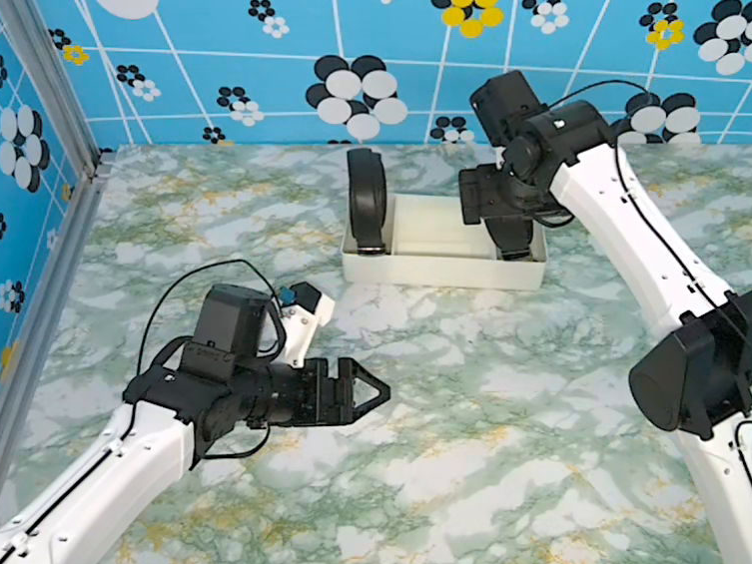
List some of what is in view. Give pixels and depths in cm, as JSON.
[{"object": "long black leather belt", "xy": [369, 181], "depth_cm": 97.0}]
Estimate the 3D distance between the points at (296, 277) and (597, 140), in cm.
54.5
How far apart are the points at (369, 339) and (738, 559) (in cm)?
51.5
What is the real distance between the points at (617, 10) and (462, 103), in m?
0.274
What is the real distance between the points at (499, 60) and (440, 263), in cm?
33.7
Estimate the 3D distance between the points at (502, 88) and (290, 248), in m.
0.478
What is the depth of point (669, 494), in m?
0.879
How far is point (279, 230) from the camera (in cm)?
113.6
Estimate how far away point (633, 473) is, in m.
0.893
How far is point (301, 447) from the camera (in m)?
0.918
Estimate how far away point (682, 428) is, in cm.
64.0
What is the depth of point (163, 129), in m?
1.236
